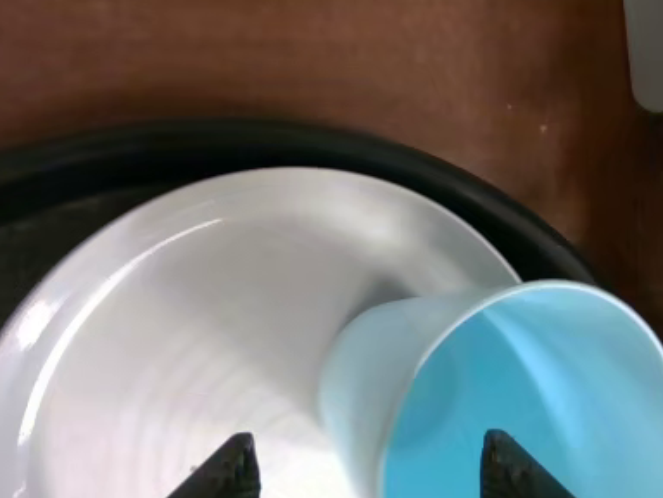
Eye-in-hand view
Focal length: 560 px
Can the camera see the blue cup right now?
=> Yes.
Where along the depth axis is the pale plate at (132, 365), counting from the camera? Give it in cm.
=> 17.6 cm.
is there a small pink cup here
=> No.
